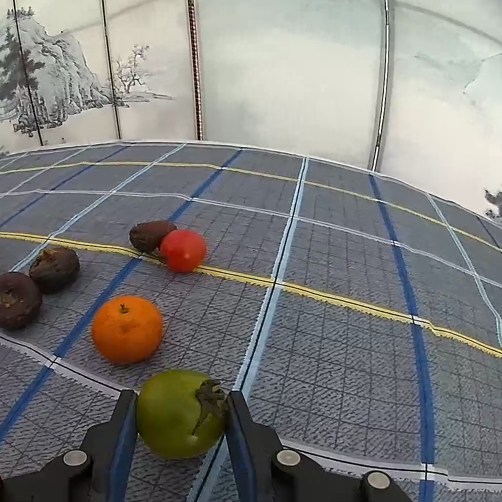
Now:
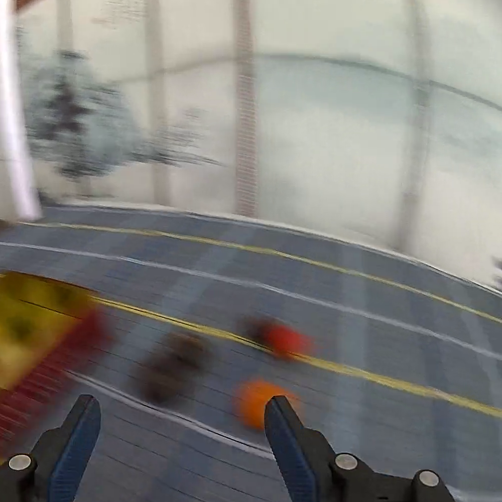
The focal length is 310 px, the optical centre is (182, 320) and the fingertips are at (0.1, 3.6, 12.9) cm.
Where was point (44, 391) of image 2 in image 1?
out of view
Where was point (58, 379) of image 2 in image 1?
out of view
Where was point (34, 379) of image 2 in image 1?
out of view
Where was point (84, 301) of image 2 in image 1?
out of view
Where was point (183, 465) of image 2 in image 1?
[7, 400]
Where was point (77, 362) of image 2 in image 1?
out of view
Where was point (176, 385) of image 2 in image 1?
[26, 309]
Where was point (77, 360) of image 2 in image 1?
out of view
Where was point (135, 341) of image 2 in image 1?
[9, 267]
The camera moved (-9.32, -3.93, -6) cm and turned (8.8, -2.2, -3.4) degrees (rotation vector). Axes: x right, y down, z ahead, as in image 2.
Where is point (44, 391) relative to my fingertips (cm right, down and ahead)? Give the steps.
Match in image 1: out of view, so can't triangulate
Depth ≈ 23.5 cm
Right of the camera ≈ -11.5 cm
Down from the camera ≈ 5.9 cm
From the fingertips = (right, down, depth) - fingertips = (-11.5, 5.9, 23.5) - (0.1, 3.6, 12.9) = (-11.6, 2.3, 10.6) cm
Would closing now pinch that exact spot? no
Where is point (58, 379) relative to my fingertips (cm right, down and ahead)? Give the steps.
Match in image 1: out of view, so can't triangulate
Depth ≈ 25.0 cm
Right of the camera ≈ -10.7 cm
Down from the camera ≈ 5.1 cm
From the fingertips = (right, down, depth) - fingertips = (-10.7, 5.1, 25.0) - (0.1, 3.6, 12.9) = (-10.8, 1.5, 12.1) cm
Would closing now pinch that exact spot? no
